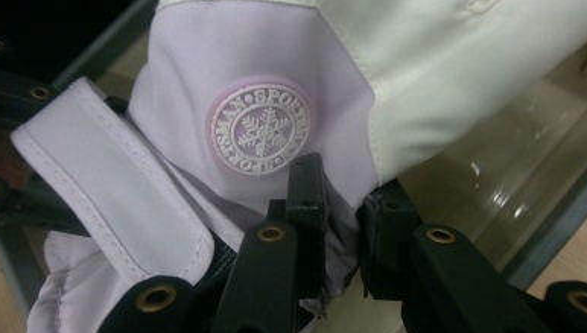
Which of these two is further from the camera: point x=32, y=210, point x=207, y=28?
point x=32, y=210
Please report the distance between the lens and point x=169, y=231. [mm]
83
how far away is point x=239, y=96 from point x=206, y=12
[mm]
21
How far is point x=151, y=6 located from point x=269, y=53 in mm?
122
